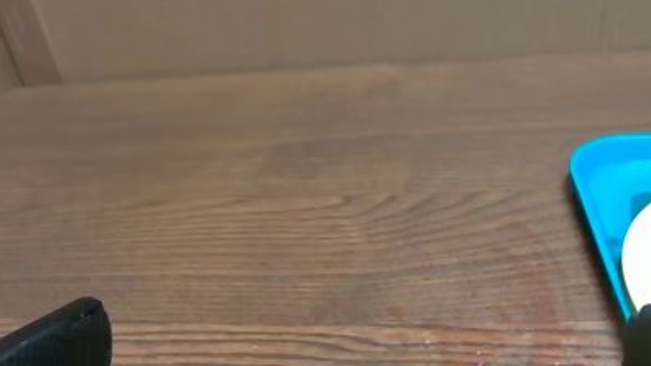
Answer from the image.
the tray @ (628, 168) left or right of hand: right
the tray @ (628, 168) range from camera (cm): 39.6
